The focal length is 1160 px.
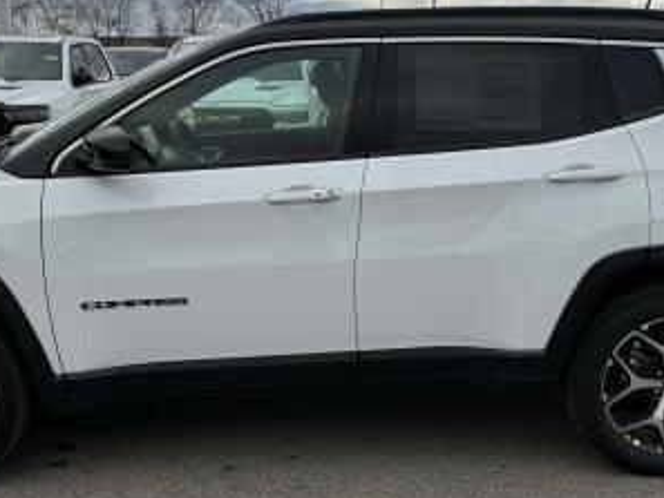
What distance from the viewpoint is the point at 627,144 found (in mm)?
4352

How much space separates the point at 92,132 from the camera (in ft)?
13.9

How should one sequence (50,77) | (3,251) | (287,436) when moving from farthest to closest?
(50,77) > (287,436) > (3,251)

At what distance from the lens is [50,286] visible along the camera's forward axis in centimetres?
419

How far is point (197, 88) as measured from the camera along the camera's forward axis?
4341 mm

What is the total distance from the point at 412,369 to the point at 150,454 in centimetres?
120

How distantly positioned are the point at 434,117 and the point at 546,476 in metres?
1.46

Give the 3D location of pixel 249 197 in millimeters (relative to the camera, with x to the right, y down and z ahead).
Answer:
(-298, -185, 4196)

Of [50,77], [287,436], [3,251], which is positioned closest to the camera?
[3,251]

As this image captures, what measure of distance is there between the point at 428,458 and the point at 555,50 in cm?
170

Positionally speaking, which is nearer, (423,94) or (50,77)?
(423,94)

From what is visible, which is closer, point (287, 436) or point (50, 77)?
point (287, 436)

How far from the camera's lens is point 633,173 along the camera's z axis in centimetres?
433

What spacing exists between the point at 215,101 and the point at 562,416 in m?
2.19

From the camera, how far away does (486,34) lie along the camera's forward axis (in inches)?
175

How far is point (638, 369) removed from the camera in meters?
4.47

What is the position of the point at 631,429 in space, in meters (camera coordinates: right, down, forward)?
(1.15, 0.70, 4.47)

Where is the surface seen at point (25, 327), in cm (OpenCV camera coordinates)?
(-112, 29, 423)

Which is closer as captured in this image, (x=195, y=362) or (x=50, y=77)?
(x=195, y=362)

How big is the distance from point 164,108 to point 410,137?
919 millimetres

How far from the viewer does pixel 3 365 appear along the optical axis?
14.0 ft

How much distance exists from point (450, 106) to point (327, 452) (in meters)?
1.52

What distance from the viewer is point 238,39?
4354 mm
